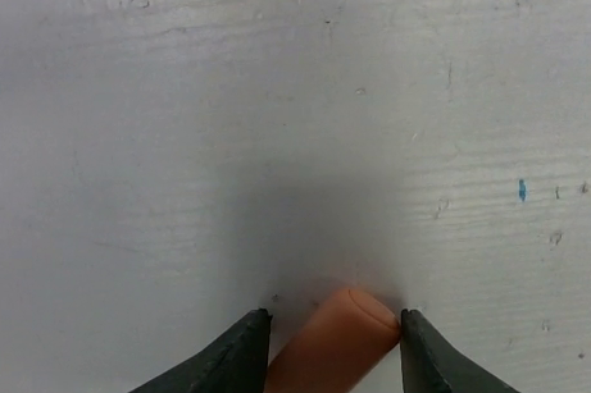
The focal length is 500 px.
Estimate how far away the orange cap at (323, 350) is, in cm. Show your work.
Real span ~ 2.2 cm
Opposite edges: (302, 329), (355, 383)
Apparent span = sqrt((355 - 302)**2 + (383 - 329)**2) = 76 px
Distance from the camera = focal length * real span / apparent span = 500 * 2.2 / 76 = 14.5 cm
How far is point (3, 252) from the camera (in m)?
0.136
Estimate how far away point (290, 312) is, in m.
0.150
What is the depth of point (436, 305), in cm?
15.4
